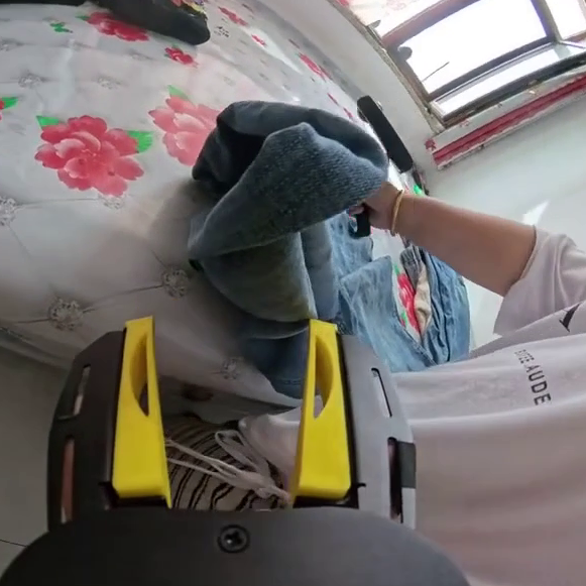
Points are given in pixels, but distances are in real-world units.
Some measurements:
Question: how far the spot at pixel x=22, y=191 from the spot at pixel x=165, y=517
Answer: Roughly 327 millimetres

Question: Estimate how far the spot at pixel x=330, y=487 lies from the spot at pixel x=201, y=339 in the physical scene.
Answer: Roughly 277 millimetres

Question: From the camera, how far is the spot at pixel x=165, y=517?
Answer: Roughly 41 millimetres

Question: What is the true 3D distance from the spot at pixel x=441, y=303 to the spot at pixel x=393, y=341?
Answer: Roughly 451 millimetres

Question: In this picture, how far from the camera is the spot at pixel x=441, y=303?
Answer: Roughly 1034 millimetres

